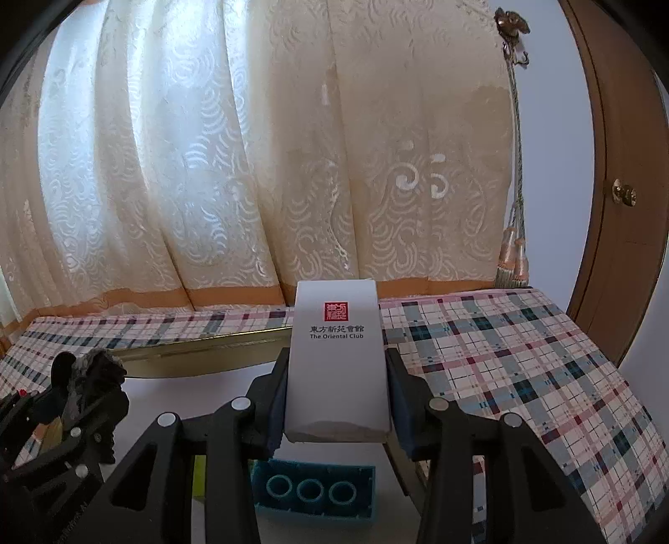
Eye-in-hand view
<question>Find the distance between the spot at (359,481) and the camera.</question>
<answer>Looks like 4.0 inches.</answer>
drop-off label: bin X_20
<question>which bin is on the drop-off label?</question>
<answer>Bin X_20</answer>
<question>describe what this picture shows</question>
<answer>A black two-fingered gripper has a white box between its jaws above a white surface and a plaid cloth, with a curtain behind and a wooden door on the right.</answer>
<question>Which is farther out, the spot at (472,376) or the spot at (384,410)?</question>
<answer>The spot at (472,376) is the more distant one.</answer>
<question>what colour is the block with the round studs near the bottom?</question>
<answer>It's dark teal.</answer>
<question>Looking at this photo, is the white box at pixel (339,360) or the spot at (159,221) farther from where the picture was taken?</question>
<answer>The farther one is the spot at (159,221).</answer>
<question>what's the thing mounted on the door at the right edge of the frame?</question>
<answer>It's a round metallic door knob.</answer>
